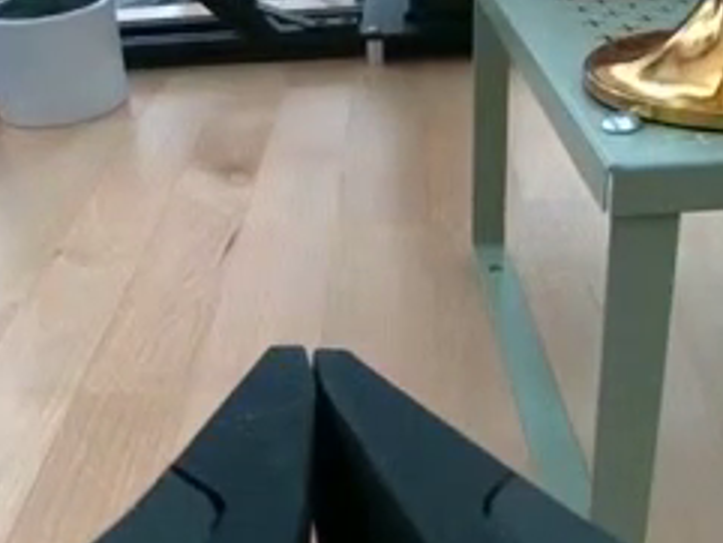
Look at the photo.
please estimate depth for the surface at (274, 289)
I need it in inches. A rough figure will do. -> It's roughly 18 inches from the lens.
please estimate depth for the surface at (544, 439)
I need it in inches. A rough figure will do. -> It's roughly 14 inches from the lens.
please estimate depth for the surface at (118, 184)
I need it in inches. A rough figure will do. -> It's roughly 22 inches from the lens.
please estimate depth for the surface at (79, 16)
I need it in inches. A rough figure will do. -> It's roughly 24 inches from the lens.
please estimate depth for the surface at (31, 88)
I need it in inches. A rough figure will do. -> It's roughly 25 inches from the lens.
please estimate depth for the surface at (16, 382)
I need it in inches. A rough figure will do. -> It's roughly 15 inches from the lens.
